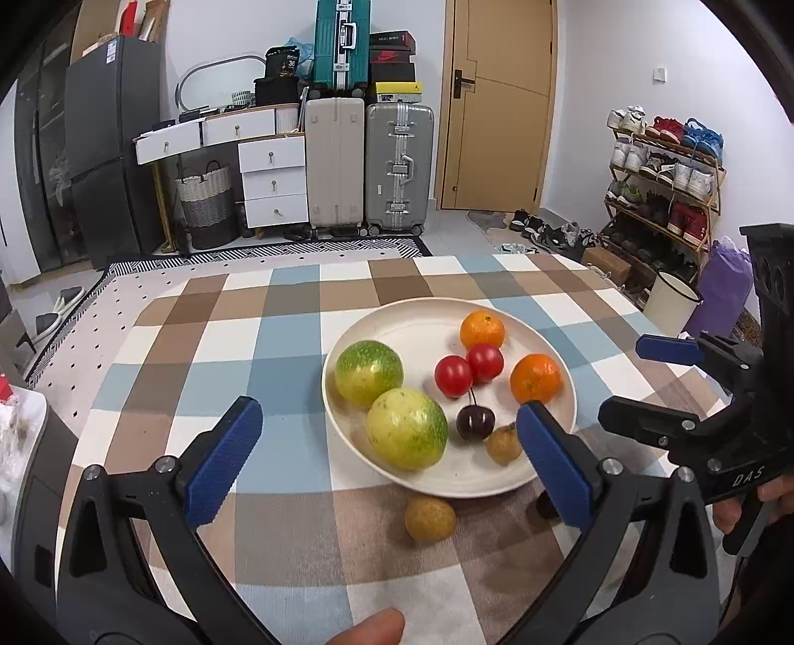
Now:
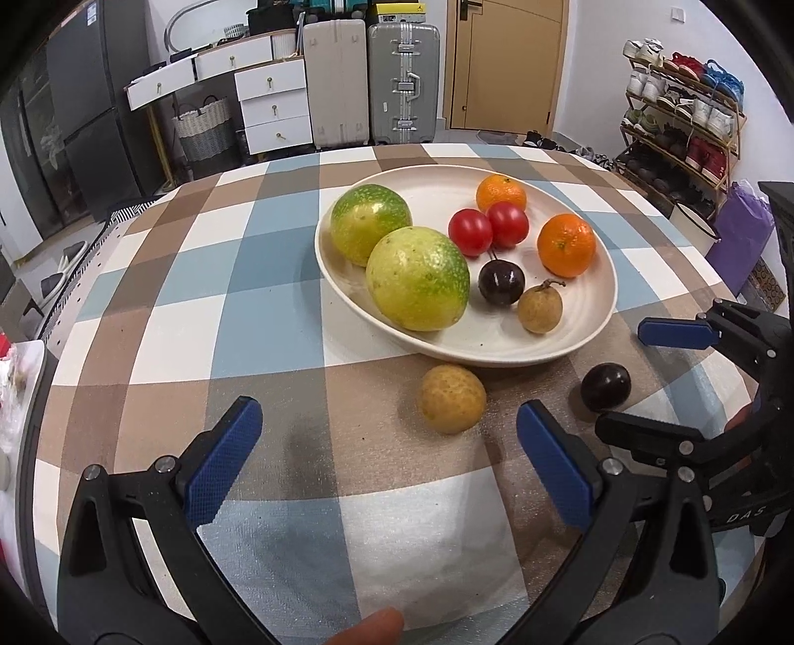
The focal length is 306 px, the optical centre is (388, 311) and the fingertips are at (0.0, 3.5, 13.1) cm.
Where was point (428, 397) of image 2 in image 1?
[412, 522]
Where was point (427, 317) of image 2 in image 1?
[412, 463]
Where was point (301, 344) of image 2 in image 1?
[311, 472]
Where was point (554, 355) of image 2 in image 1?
[513, 487]
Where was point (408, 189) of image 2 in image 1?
[401, 322]
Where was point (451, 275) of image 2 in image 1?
[433, 435]
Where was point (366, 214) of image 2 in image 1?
[367, 375]
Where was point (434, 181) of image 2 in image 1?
[424, 313]
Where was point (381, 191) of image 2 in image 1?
[379, 351]
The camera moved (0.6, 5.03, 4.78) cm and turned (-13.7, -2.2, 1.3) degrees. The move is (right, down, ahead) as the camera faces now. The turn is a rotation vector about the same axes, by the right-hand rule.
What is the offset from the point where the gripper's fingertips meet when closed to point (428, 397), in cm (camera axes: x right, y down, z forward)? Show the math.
Match in image 1: (412, 522)
Lens distortion: too large to triangulate
Estimated depth ≈ 13.2 cm
Right of the camera = (x − centre x) × depth / focal length = (428 − 388) × 13.2 / 306 = 1.7 cm
Down from the camera = (y − centre y) × depth / focal length = (397 − 311) × 13.2 / 306 = 3.7 cm
Offset = (right, down, depth) − fingertips = (1.7, 3.7, 13.2) − (0.0, 3.5, 13.1) = (1.7, 0.2, 0.1) cm
Is that point where the fingertips would close? yes
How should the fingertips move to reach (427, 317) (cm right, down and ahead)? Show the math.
Match in image 1: (412, 463)
Lens distortion: too large to triangulate
Estimated depth ≈ 15.1 cm
Right of the camera = (x − centre x) × depth / focal length = (427 − 388) × 15.1 / 306 = 1.9 cm
Down from the camera = (y − centre y) × depth / focal length = (317 − 311) × 15.1 / 306 = 0.3 cm
Offset = (right, down, depth) − fingertips = (1.9, 0.3, 15.1) − (0.0, 3.5, 13.1) = (1.9, -3.2, 2.0) cm
Is that point where the fingertips would close? no
